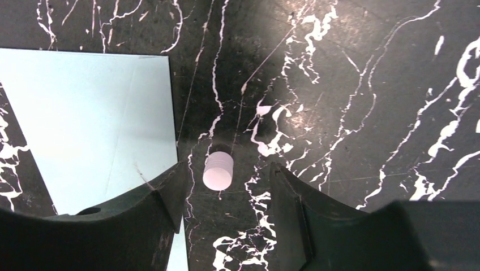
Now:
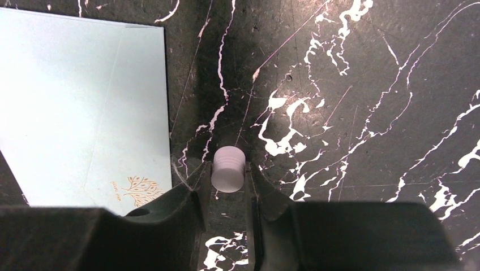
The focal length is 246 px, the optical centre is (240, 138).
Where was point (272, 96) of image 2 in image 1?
[259, 105]
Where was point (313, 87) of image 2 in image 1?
[292, 95]
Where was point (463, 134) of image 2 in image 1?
[426, 127]
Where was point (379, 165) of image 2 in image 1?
[359, 159]
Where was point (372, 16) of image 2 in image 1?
[331, 36]
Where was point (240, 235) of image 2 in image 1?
[243, 234]
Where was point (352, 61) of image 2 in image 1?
[321, 71]
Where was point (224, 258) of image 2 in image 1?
[231, 258]
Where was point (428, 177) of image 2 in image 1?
[404, 168]
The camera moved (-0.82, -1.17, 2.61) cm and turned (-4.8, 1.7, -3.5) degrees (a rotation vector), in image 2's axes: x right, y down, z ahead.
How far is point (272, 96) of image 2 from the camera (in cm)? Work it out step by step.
Same point in image 1: (259, 105)
Lens distortion: small
With the camera's turn undone = (259, 105) rotated by (4.8, -1.7, 3.5) degrees = (255, 85)
Parallax in x = 255 - 272 = -17 px
Pixels from centre = 255 - 240 = 15 px
Depth = (focal length * move right - pixels from centre * move ahead) / parallax = (246 * (-0.82) - 15 * 2.61) / (-17) = (-201.72 - 39.15) / (-17) = -240.87 / (-17) = 14.2 cm
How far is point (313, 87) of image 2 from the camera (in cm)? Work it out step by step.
Same point in image 1: (292, 95)
Lens distortion: small
With the camera's turn undone = (292, 95) rotated by (4.8, -1.7, 3.5) degrees = (288, 77)
Parallax in x = 288 - 313 = -25 px
Pixels from centre = 288 - 240 = 48 px
Depth = (focal length * move right - pixels from centre * move ahead) / parallax = (246 * (-0.82) - 48 * 2.61) / (-25) = (-201.72 - 125.28) / (-25) = -327 / (-25) = 13.1 cm
